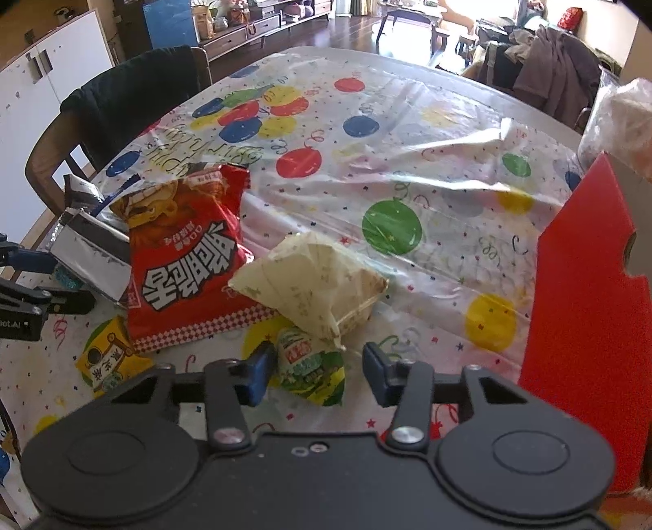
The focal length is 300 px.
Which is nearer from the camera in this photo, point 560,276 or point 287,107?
point 560,276

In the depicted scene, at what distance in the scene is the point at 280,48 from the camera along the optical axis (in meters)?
2.376

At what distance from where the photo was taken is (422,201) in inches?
9.23

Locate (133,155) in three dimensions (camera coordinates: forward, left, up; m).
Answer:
(0.282, 0.216, 0.142)

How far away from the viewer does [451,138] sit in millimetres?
285

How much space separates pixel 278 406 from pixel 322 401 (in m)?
0.027

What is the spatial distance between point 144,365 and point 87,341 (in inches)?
2.92

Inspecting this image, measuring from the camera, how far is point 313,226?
0.726ft

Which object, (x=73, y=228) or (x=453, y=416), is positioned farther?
(x=73, y=228)

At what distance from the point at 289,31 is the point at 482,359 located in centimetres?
394.5

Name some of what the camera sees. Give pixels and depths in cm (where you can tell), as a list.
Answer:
- cream packet [314,281]: 14.8 cm
- green packet [314,369]: 15.4 cm
- worktop [408,122]: 29.7 cm
- red chip bag [183,261]: 16.5 cm
- red box [587,310]

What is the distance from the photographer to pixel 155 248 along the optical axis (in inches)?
6.31

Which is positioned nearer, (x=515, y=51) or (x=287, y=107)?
(x=287, y=107)

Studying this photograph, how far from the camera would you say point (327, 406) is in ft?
0.518

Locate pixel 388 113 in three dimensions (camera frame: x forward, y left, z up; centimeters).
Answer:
(30.7, -7.9, 19.0)

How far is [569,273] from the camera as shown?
146 millimetres

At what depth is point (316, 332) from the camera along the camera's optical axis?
0.499 ft

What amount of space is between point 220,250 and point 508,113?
17.14 inches
